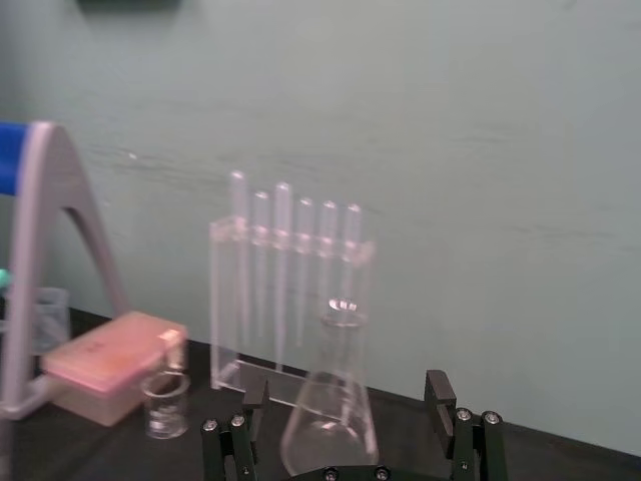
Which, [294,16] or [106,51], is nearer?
[294,16]

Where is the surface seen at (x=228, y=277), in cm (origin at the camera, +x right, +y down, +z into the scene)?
(-10.2, 3.2, 42.1)

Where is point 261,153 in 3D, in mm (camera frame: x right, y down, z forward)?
(-112, -166, 705)

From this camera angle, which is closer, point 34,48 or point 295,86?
point 295,86

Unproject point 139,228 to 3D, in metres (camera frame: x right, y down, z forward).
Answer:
(-0.395, -0.038, 0.840)

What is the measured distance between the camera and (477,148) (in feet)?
1.945

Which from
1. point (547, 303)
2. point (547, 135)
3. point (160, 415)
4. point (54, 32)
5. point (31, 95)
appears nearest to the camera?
point (160, 415)

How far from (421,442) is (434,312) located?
0.323 m

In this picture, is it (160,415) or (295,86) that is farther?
(295,86)

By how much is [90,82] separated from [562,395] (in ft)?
3.428

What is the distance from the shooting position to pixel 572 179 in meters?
0.565

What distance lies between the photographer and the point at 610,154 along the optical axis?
1.782ft

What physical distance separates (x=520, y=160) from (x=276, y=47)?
1.391 feet

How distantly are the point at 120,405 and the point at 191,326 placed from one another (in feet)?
1.627

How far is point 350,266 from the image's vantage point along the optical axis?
1.218 ft

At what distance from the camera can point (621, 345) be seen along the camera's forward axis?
23.66 inches

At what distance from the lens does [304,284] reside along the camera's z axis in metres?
0.398

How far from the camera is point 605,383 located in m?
0.623

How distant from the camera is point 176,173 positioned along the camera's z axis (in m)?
0.773

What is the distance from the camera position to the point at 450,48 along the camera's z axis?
0.570 meters

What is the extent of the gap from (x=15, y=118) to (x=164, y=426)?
0.867m

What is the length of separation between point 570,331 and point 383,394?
0.368 metres

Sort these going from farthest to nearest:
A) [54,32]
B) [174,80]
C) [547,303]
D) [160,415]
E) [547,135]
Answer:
[54,32]
[174,80]
[547,303]
[547,135]
[160,415]
